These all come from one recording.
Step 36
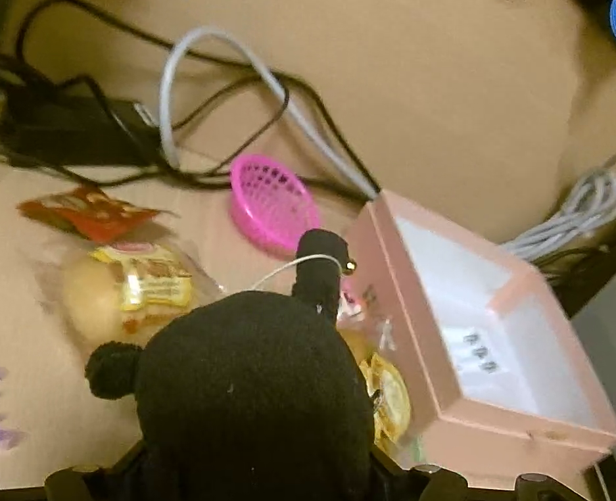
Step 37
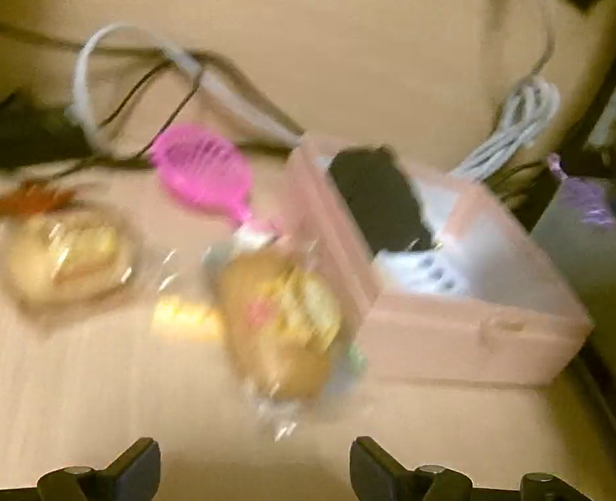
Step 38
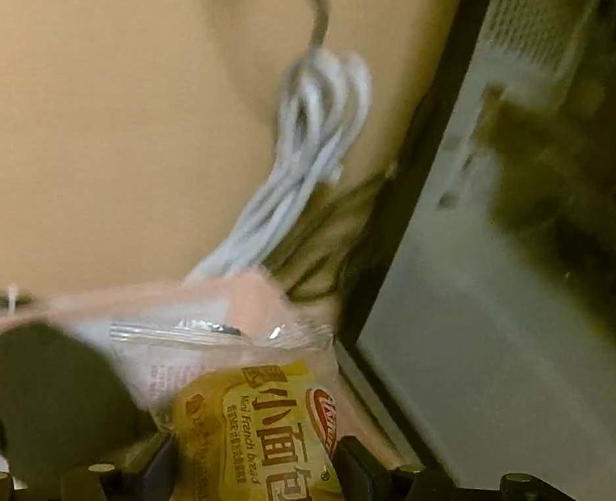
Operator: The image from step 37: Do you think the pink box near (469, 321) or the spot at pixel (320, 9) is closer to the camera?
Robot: the pink box near (469, 321)
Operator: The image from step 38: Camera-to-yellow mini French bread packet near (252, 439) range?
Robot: about 12.4 centimetres
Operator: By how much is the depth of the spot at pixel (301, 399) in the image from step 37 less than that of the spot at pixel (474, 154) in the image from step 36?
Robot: 18.2 centimetres
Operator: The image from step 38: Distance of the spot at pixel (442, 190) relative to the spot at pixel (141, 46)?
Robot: about 17.5 centimetres
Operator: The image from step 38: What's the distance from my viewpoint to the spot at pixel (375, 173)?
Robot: about 32.3 centimetres
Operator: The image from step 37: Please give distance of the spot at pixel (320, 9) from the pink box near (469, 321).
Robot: about 28.6 centimetres
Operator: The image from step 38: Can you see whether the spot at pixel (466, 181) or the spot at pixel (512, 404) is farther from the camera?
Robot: the spot at pixel (466, 181)
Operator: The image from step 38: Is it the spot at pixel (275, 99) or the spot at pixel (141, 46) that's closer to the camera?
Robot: the spot at pixel (141, 46)
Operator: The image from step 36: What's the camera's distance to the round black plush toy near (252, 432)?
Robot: about 10.5 centimetres
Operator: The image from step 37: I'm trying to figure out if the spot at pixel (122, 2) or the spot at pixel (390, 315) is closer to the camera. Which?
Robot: the spot at pixel (390, 315)
